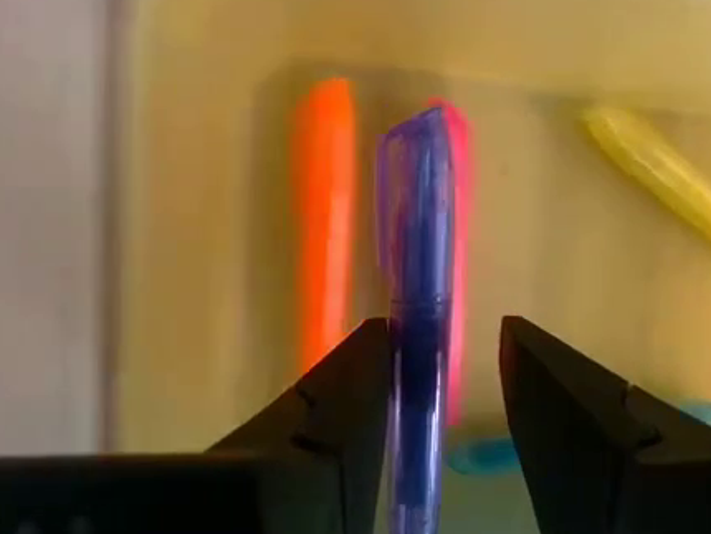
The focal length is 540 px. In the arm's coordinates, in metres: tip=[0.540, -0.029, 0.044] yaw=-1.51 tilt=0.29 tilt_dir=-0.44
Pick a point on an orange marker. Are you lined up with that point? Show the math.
Orange marker: at (326, 197)
Spot straight below the gripper: (441, 340)
Error right in the picture ≈ -0.022 m
Error up in the picture ≈ 0.028 m
Picture right, in the arm's axes = (cos(yaw), sin(yaw)) = (cos(-1.51), sin(-1.51)) = (0.061, -0.998)
Picture up, in the arm's axes = (-sin(yaw), cos(yaw)) = (0.998, 0.061)
Move = error right × picture right + error up × picture up = -0.022 × (0.061, -0.998) + 0.028 × (0.998, 0.061) = (0.027, 0.024) m
Target = tip + move = (0.540, -0.029) + (0.027, 0.024) = (0.567, -0.005) m
Distance to move = √(0.027² + 0.024²) = 0.036 m
Lined up (within 0.02 m)? 0.036 ≥ 0.02, so no
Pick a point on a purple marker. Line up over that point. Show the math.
Purple marker: at (417, 230)
Spot straight below the gripper: (441, 340)
Error right in the picture ≈ -0.004 m
Error up in the picture ≈ 0.021 m
Picture right, in the arm's axes = (cos(yaw), sin(yaw)) = (cos(-1.51), sin(-1.51)) = (0.061, -0.998)
Picture up, in the arm's axes = (-sin(yaw), cos(yaw)) = (0.998, 0.061)
Move = error right × picture right + error up × picture up = -0.004 × (0.061, -0.998) + 0.021 × (0.998, 0.061) = (0.021, 0.005) m
Target = tip + move = (0.540, -0.029) + (0.021, 0.005) = (0.561, -0.024) m
Distance to move = √(0.021² + 0.005²) = 0.022 m
Lined up to begin with (within 0.02 m)? 0.022 ≥ 0.02, so no
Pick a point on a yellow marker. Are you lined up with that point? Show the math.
Yellow marker: at (687, 197)
Spot straight below the gripper: (441, 340)
Error right in the picture ≈ 0.082 m
Error up in the picture ≈ 0.028 m
Picture right, in the arm's axes = (cos(yaw), sin(yaw)) = (cos(-1.51), sin(-1.51)) = (0.061, -0.998)
Picture up, in the arm's axes = (-sin(yaw), cos(yaw)) = (0.998, 0.061)
Move = error right × picture right + error up × picture up = 0.082 × (0.061, -0.998) + 0.028 × (0.998, 0.061) = (0.033, -0.080) m
Target = tip + move = (0.540, -0.029) + (0.033, -0.080) = (0.573, -0.109) m
Distance to move = √(0.033² + (-0.080)²) = 0.087 m
Lined up (within 0.02 m)? 0.087 ≥ 0.02, so no
